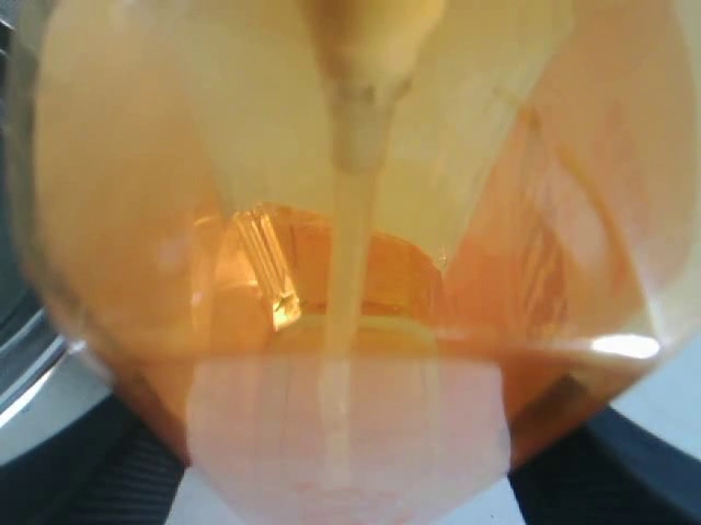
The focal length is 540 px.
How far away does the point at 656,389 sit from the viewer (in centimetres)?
33.4

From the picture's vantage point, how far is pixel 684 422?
0.333 m
